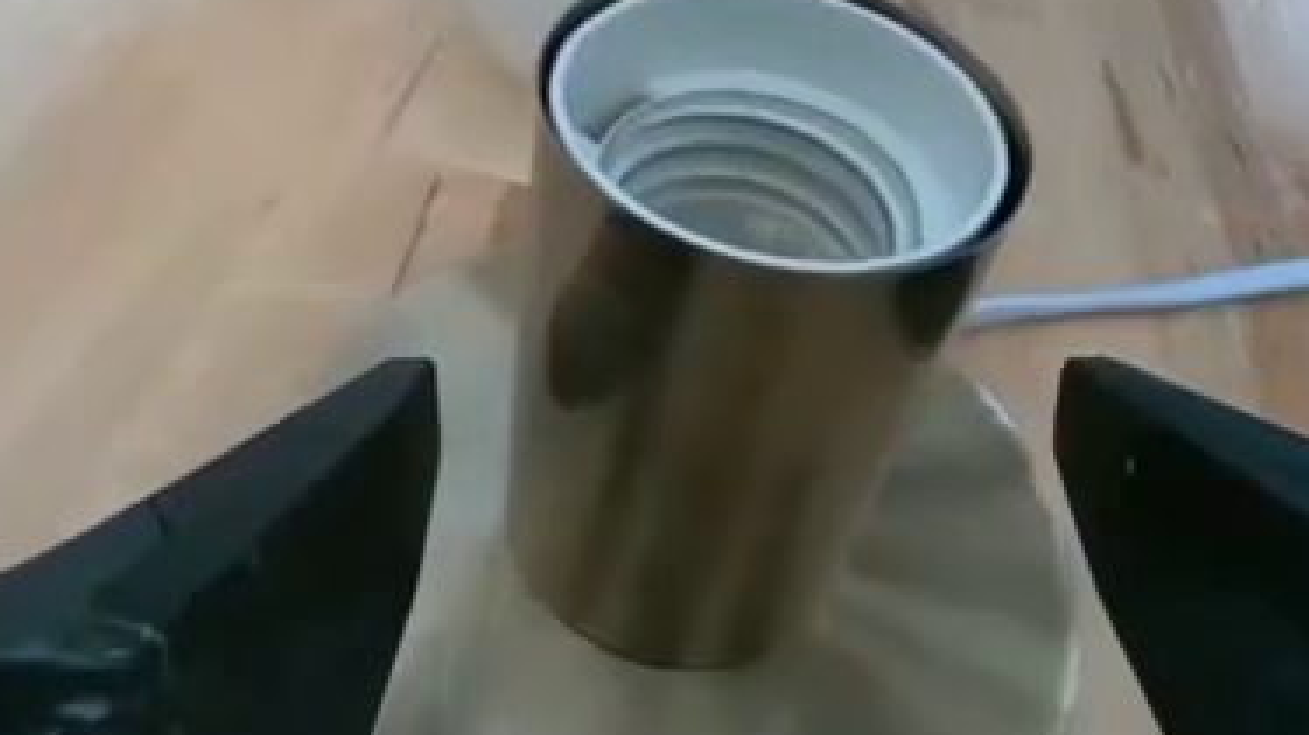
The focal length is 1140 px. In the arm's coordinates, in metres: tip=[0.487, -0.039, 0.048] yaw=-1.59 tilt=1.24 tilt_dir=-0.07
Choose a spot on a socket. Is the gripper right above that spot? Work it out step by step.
Socket: pixel (750, 390)
Where the gripper would land: (757, 420)
Error right in the image ~ -0.002 m
Error up in the image ~ -0.002 m
Image right, in the arm's axes = (cos(yaw), sin(yaw)) = (cos(-1.59), sin(-1.59)) = (-0.019, -1.000)
Image up, in the arm's axes = (-sin(yaw), cos(yaw)) = (1.000, -0.019)
Move = error right * image right + error up * image up = -0.002 * (-0.019, -1.000) + (-0.002) * (1.000, -0.019) = (-0.002, 0.002) m
Target = tip + move = (0.487, -0.039) + (-0.002, 0.002) = (0.485, -0.037) m
Length of the move = sqrt((-0.002)**2 + 0.002**2) = 0.003 m
Lined up (within 0.02 m)? 0.003 < 0.02, so yes
